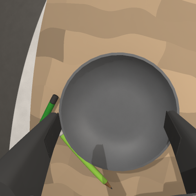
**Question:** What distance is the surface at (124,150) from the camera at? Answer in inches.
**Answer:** Around 8.4 in.

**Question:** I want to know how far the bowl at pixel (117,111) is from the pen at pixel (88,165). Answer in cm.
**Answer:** About 8.5 cm, straight-line.

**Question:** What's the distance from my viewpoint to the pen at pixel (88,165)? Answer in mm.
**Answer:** It's roughly 226 mm from the lens.

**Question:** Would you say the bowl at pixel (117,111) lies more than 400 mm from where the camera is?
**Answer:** Nope.

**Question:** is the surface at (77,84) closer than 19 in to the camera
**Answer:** Yep.

